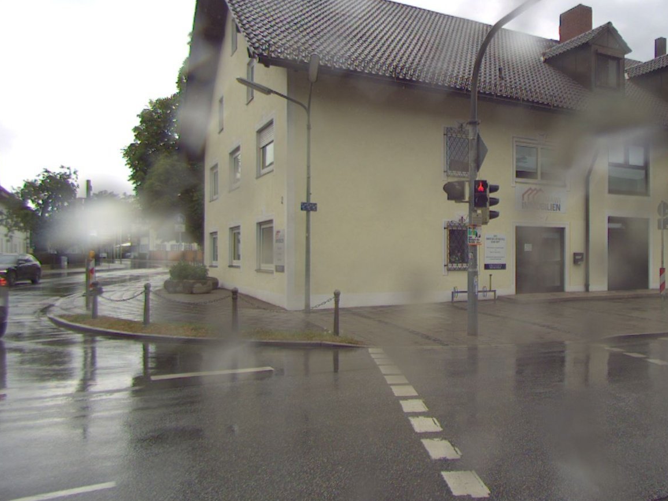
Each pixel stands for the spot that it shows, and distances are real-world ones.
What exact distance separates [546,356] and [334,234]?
9.07 m

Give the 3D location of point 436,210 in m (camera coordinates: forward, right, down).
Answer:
(16.64, 3.04, -1.15)

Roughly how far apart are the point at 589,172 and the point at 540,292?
515 cm

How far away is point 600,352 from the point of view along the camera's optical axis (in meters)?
19.0

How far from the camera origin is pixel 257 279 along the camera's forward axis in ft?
57.8

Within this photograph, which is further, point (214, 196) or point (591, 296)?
point (214, 196)

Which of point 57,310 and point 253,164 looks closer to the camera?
point 57,310

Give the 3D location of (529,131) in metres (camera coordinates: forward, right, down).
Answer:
(17.99, 6.40, -3.76)

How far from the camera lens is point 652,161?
66.1ft

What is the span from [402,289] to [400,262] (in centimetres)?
76

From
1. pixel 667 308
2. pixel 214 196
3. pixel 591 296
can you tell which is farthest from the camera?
pixel 214 196

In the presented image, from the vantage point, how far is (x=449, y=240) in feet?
57.0

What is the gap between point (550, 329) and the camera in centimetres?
1148

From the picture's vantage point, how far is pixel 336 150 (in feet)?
51.2

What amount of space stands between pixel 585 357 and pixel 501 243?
5.24 meters

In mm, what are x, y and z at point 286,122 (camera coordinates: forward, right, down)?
(15100, -1199, -3200)

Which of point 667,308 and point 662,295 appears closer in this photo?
point 667,308

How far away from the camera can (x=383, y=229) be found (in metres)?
16.1

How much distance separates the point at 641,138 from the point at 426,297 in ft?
36.8

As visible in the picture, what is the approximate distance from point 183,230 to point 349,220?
18364mm

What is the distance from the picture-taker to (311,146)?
50.3 ft

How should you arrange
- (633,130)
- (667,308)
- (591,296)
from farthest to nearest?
(633,130) → (591,296) → (667,308)

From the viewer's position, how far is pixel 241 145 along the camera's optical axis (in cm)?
1955
